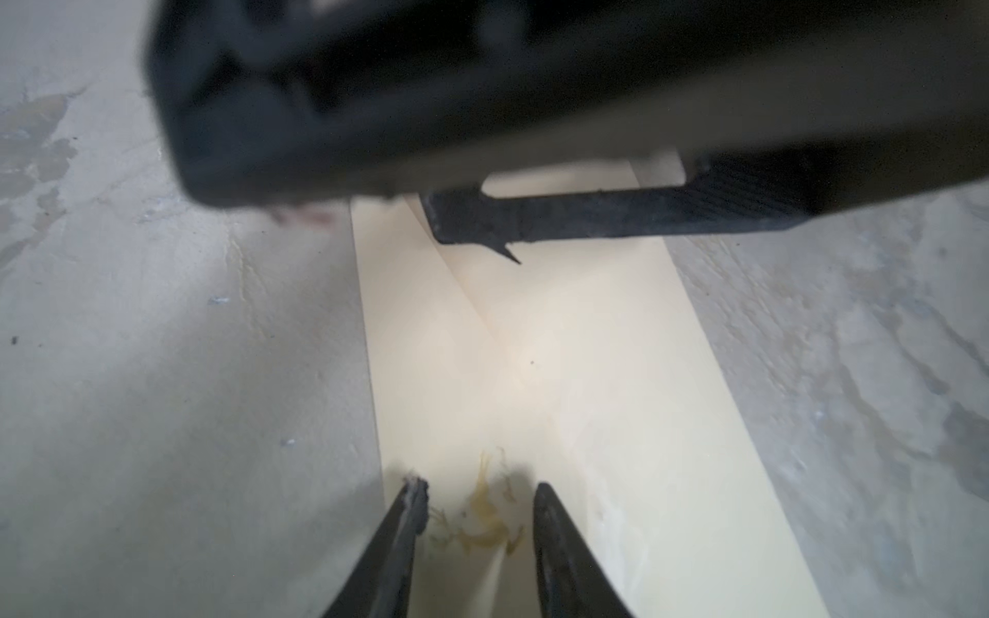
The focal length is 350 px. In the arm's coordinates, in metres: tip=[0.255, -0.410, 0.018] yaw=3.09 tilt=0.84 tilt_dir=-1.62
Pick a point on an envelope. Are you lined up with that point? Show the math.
Envelope: pixel (589, 375)
Going straight down, the gripper lands at: (479, 494)
Error right in the picture ~ 0.033 m
Error up in the picture ~ 0.031 m
Picture right, in the arm's axes = (cos(yaw), sin(yaw)) = (cos(3.09), sin(3.09)) = (-0.999, 0.052)
Picture up, in the arm's axes = (-sin(yaw), cos(yaw)) = (-0.052, -0.999)
Move = error right * picture right + error up * picture up = 0.033 * (-0.999, 0.052) + 0.031 * (-0.052, -0.999) = (-0.035, -0.029) m
New position = tip + move = (0.255, -0.410) + (-0.035, -0.029) = (0.220, -0.439) m
Distance to move = sqrt((-0.035)**2 + (-0.029)**2) = 0.045 m
Lined up (within 0.02 m)? 0.045 >= 0.02, so no
